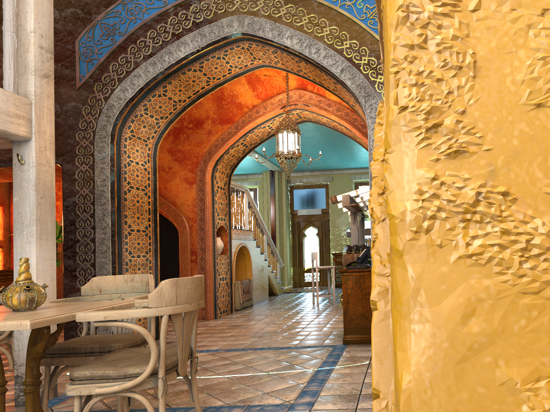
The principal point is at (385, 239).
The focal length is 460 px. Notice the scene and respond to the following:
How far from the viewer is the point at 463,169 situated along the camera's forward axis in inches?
17.7

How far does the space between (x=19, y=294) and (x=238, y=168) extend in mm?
14015

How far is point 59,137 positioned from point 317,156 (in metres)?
8.78

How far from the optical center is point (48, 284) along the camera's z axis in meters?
4.40

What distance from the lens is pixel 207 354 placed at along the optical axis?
6086 millimetres

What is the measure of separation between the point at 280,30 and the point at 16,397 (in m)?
5.16

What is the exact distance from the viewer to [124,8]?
21.3ft

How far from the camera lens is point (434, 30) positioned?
1.48 feet

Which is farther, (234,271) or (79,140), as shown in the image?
(234,271)

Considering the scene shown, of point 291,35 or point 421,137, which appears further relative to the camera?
point 291,35

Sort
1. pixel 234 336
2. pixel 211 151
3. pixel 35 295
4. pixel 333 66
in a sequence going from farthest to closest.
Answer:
1. pixel 211 151
2. pixel 234 336
3. pixel 333 66
4. pixel 35 295

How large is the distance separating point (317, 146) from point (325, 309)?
17.5 ft

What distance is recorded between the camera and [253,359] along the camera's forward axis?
5.67 m

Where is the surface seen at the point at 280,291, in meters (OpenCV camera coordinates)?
(-3.37, 1.72, 14.87)

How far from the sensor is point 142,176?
7108mm

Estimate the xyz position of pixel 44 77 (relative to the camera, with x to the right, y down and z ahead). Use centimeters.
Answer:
(-332, -156, 443)

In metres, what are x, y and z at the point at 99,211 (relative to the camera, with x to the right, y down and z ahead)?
(-3.96, -0.38, 6.32)

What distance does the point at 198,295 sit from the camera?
9.71ft

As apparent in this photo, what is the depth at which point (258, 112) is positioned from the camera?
956 cm

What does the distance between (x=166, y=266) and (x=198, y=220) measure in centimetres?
171

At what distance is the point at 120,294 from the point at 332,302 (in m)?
7.81

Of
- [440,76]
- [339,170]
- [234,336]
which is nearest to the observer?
[440,76]
